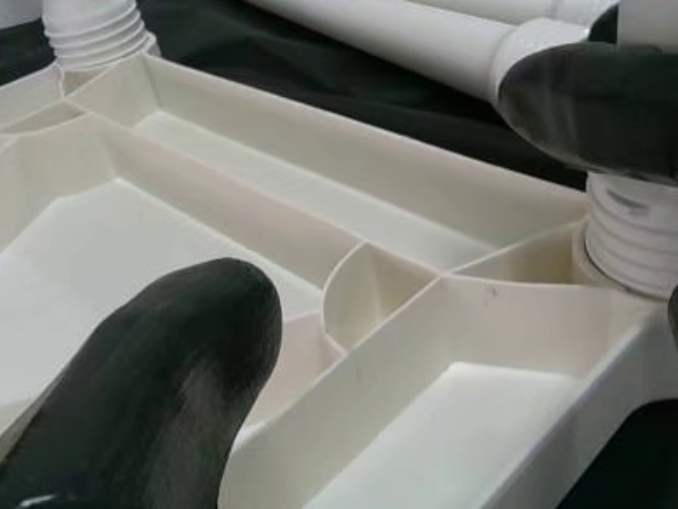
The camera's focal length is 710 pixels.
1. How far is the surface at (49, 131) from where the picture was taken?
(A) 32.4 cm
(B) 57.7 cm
A
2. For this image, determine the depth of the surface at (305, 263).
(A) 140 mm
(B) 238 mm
B
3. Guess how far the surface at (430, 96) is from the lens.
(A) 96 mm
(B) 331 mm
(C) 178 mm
B
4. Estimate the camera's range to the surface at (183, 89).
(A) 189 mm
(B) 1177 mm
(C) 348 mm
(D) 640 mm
C
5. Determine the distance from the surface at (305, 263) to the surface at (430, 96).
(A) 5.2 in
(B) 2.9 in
A
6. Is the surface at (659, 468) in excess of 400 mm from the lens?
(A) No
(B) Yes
A
